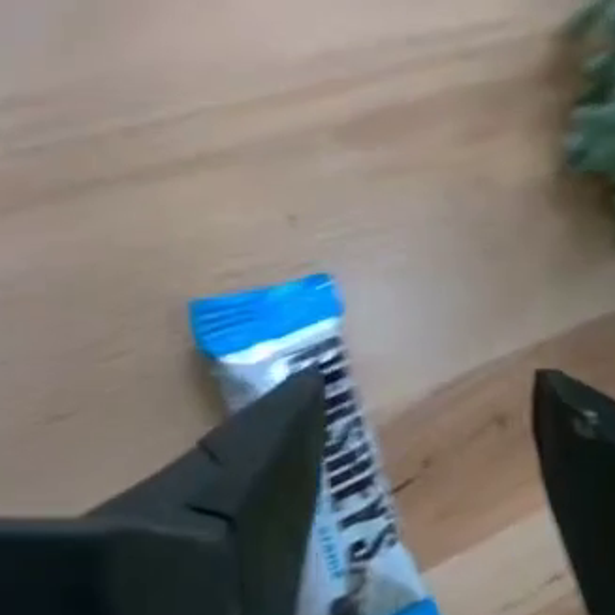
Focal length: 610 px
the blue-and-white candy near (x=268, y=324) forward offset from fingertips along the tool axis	2 cm
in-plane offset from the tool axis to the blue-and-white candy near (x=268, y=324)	left: 3 cm, then up: 1 cm
